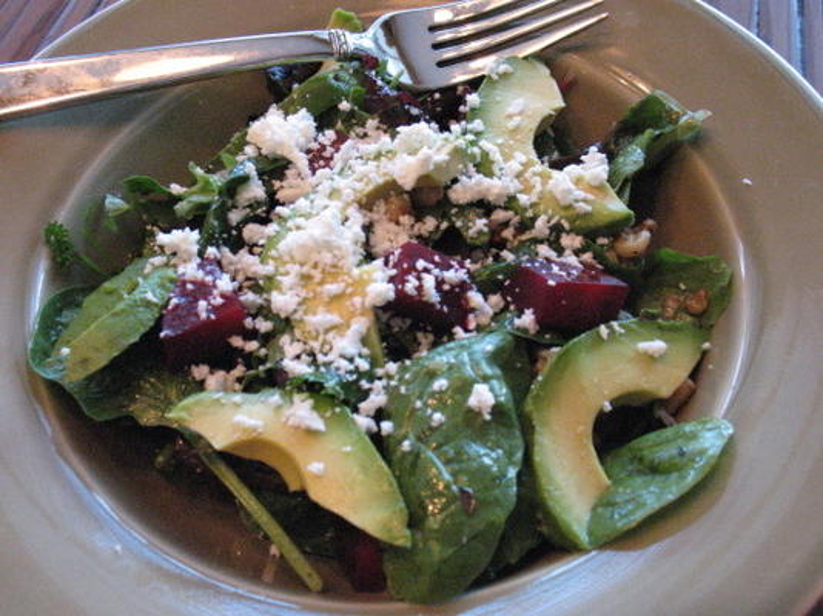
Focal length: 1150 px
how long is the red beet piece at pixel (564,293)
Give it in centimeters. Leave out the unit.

3.2

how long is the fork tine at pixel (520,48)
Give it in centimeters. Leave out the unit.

5.2

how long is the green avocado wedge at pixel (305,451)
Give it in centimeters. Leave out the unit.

5.7

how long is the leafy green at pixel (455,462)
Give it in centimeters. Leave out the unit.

6.3

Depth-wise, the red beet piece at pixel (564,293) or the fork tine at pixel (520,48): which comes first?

red beet piece

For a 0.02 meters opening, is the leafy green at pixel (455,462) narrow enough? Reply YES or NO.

NO

